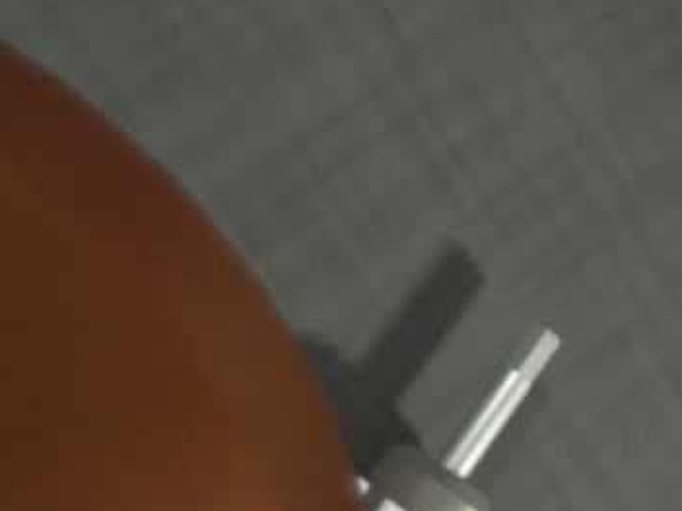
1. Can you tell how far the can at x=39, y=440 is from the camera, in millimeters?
32 mm
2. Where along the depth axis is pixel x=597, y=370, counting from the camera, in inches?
6.8 in
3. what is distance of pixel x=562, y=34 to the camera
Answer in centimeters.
17.3 cm
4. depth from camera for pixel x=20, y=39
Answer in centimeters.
14.9 cm
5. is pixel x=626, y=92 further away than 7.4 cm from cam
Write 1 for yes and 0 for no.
1
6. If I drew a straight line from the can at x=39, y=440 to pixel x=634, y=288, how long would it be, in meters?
0.159 m
